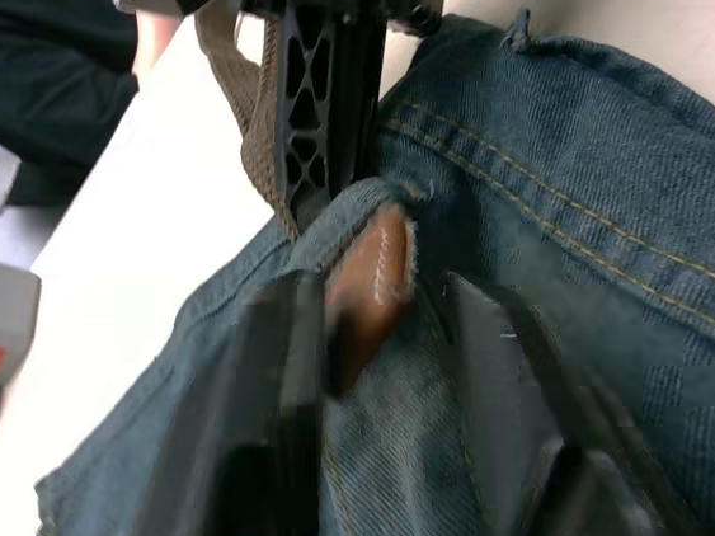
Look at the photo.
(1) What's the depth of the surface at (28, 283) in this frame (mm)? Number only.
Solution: 498
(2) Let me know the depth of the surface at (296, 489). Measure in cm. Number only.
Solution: 6.2
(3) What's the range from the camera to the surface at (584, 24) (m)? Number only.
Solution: 0.155
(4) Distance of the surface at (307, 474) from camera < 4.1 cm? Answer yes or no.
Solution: no
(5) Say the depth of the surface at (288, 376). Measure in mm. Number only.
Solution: 63
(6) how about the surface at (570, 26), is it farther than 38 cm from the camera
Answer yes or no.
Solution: no
